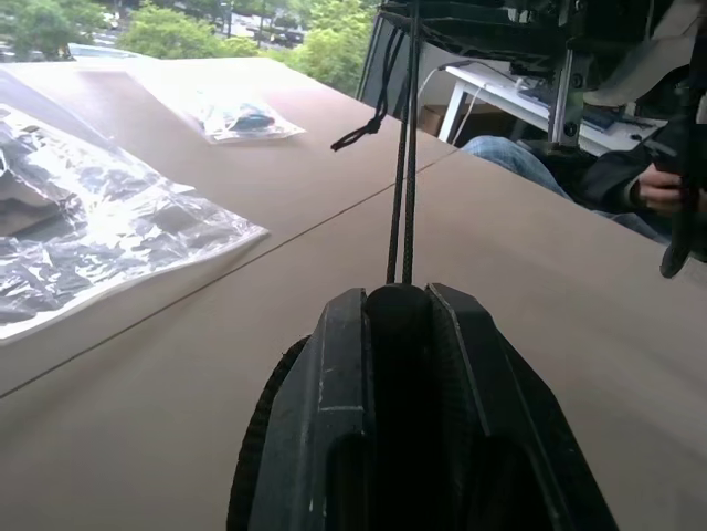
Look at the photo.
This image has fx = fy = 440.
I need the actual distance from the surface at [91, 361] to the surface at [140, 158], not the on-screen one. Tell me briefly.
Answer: Looks like 9.2in.
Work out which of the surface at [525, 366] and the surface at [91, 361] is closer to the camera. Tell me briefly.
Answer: the surface at [525, 366]
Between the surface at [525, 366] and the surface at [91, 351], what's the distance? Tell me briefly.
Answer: roughly 8.6in
